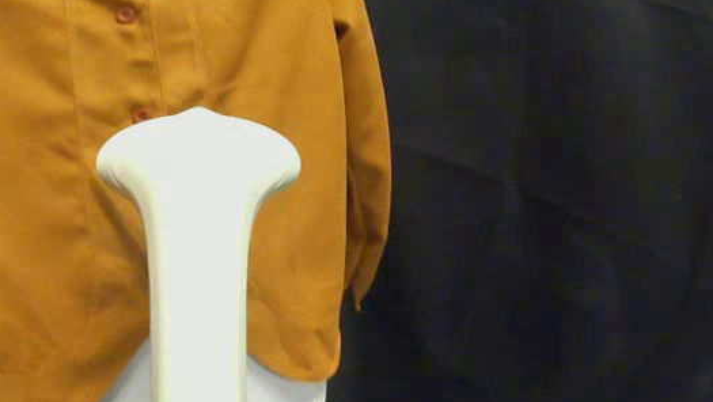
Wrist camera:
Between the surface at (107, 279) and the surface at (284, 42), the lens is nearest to the surface at (107, 279).
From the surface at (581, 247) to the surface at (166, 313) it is 64.3 centimetres.
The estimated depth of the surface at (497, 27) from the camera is 67.5 centimetres.
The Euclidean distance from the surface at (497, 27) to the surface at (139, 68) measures 60.0 centimetres.
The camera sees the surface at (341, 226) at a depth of 41.5 centimetres.
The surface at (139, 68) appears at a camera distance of 29.8 centimetres.
